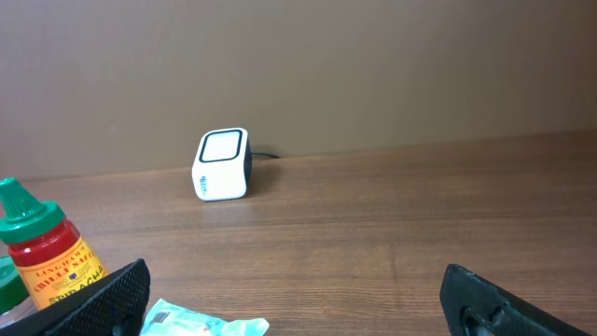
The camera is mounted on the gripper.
[request] Give me the depth of the bottle at (59, 265). (in cm)
[reply] Roughly 23.4 centimetres.
[request] You're trying to reach the bottle at (59, 265). Move left or right?
[reply] Left.
